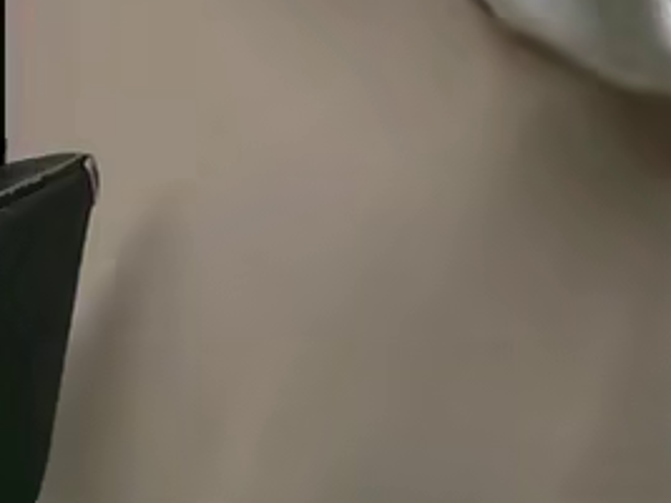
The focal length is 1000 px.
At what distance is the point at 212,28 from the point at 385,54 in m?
0.027

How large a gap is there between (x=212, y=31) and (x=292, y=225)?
0.032 meters

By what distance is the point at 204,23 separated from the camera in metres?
0.148

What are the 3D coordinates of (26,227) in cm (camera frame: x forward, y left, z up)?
(8.0, 2.5, 0.2)

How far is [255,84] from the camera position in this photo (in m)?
0.146

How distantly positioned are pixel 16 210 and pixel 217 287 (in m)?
0.061

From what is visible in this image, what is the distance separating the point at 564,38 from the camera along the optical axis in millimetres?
138

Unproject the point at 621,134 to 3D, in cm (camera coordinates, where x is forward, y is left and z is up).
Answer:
(14.8, -4.3, 1.8)

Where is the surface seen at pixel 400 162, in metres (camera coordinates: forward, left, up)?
(0.146, -0.010, 0.013)

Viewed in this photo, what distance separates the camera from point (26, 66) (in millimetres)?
142

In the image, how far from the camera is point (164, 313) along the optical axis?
0.137 meters

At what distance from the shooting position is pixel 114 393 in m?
0.133

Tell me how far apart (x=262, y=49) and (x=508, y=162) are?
41mm

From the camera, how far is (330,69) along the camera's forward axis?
14.8 centimetres

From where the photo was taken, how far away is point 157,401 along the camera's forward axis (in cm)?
13.4

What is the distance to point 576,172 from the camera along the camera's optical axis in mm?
147

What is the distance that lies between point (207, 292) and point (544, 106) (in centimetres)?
5.8

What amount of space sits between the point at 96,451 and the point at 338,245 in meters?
0.042
